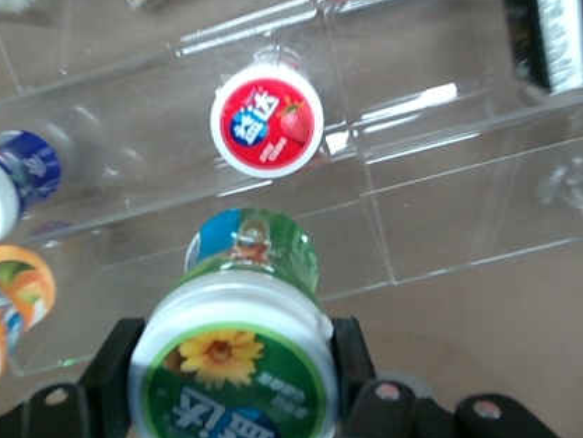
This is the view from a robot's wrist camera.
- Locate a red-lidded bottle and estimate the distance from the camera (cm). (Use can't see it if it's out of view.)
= (266, 122), 26 cm
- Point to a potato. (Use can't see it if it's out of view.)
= can't see it
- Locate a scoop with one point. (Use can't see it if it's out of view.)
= can't see it
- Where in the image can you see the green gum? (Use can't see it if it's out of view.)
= (236, 384)
